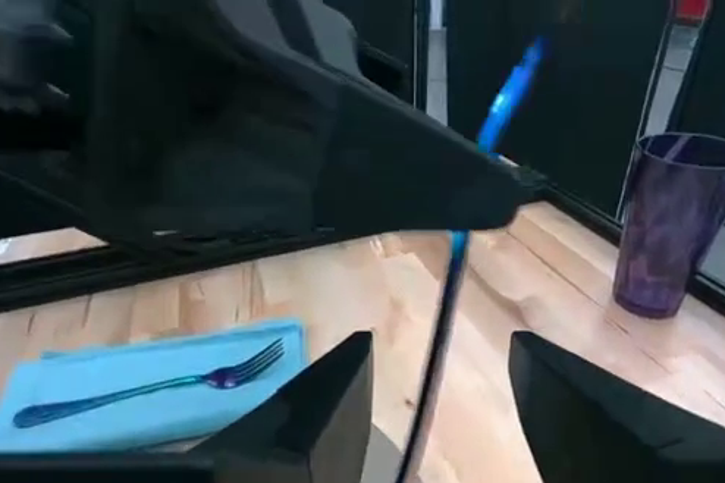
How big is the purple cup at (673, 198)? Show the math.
Physical size ≈ 17.0 cm
Endpoints: (621, 305), (705, 135)
Size in the image = √((705 - 621)² + (305 - 135)²) = 190 px
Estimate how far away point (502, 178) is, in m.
0.087
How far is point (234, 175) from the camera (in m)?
0.095
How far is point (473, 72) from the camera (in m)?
1.498
